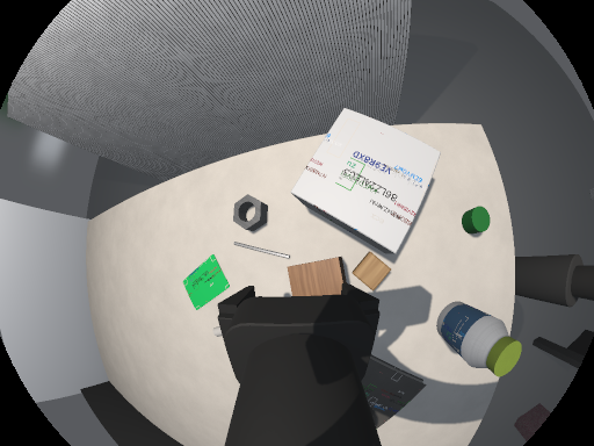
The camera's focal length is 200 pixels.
### Between the block at (317, 278) and the cylinder at (476, 220), how far is it, in cm? Answer in JSON.
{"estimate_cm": 18.5}

### Distance of the block at (317, 278) from camera < 30cm? Answer in JSON.
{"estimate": true}

### Less than 140cm between the lens and point (146, 141)? Answer in JSON.
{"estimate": true}

